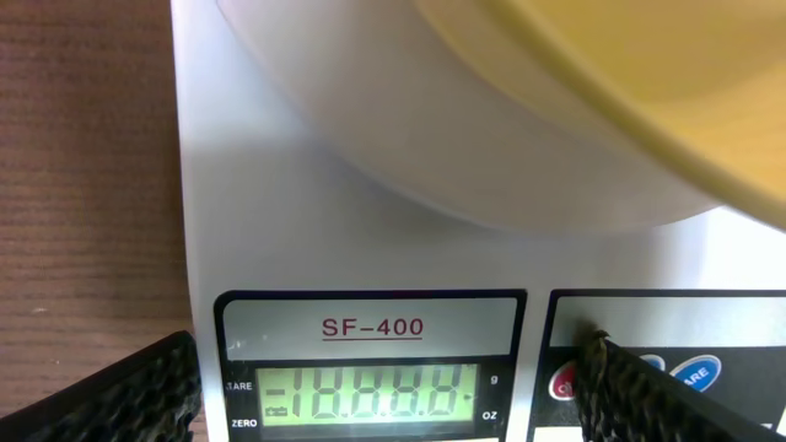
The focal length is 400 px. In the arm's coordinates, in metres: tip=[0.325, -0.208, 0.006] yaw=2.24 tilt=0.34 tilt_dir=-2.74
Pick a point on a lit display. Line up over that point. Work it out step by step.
Lit display: pixel (382, 393)
Spot straight below the gripper: (392, 362)
Gap right in the image ≈ -0.001 m
Gap up in the image ≈ -0.007 m
Image right, in the arm's axes = (cos(yaw), sin(yaw)) = (cos(2.24), sin(2.24)) = (-0.620, 0.784)
Image up, in the arm's axes = (-sin(yaw), cos(yaw)) = (-0.784, -0.620)
Move = gap right × image right + gap up × image up = -0.001 × (-0.620, 0.784) + (-0.007) × (-0.784, -0.620) = (0.006, 0.004) m
Goal = tip + move = (0.325, -0.208) + (0.006, 0.004) = (0.331, -0.204) m
Distance to move = √(0.006² + 0.004²) = 0.007 m
Already lined up (within 0.02 m)? 0.007 < 0.02, so yes
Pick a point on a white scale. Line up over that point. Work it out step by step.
White scale: pixel (367, 246)
Spot straight below the gripper: (392, 362)
Gap right in the image ≈ -0.006 m
Gap up in the image ≈ 0.030 m
Image right, in the arm's axes = (cos(yaw), sin(yaw)) = (cos(2.24), sin(2.24)) = (-0.620, 0.784)
Image up, in the arm's axes = (-sin(yaw), cos(yaw)) = (-0.784, -0.620)
Move = gap right × image right + gap up × image up = -0.006 × (-0.620, 0.784) + 0.030 × (-0.784, -0.620) = (-0.020, -0.023) m
Goal = tip + move = (0.325, -0.208) + (-0.020, -0.023) = (0.305, -0.231) m
Distance to move = √((-0.020)² + (-0.023)²) = 0.030 m
Already lined up (within 0.02 m)? 0.030 ≥ 0.02, so no
